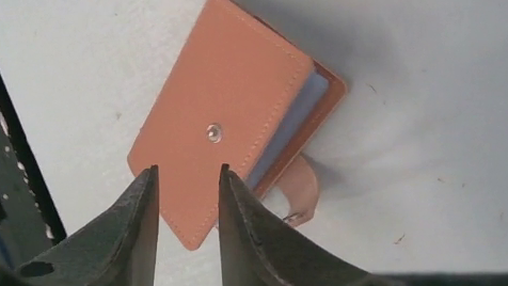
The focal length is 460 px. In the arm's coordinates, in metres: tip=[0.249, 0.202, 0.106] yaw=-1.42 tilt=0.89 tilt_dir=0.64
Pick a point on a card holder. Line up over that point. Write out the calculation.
Card holder: pixel (250, 96)
Going straight down, the gripper lands at: (250, 151)
Error right in the picture: about -0.003 m
Error up in the picture: about 0.023 m
Picture right, in the arm's axes = (cos(yaw), sin(yaw)) = (cos(-1.42), sin(-1.42)) = (0.150, -0.989)
Picture up, in the arm's axes = (-sin(yaw), cos(yaw)) = (0.989, 0.150)
Move = error right * picture right + error up * picture up = -0.003 * (0.150, -0.989) + 0.023 * (0.989, 0.150) = (0.022, 0.006) m
New position = tip + move = (0.249, 0.202) + (0.022, 0.006) = (0.271, 0.208) m
Length of the move = sqrt(0.022^2 + 0.006^2) = 0.023 m
Lined up before the move (within 0.02 m)? 0.023 >= 0.02, so no
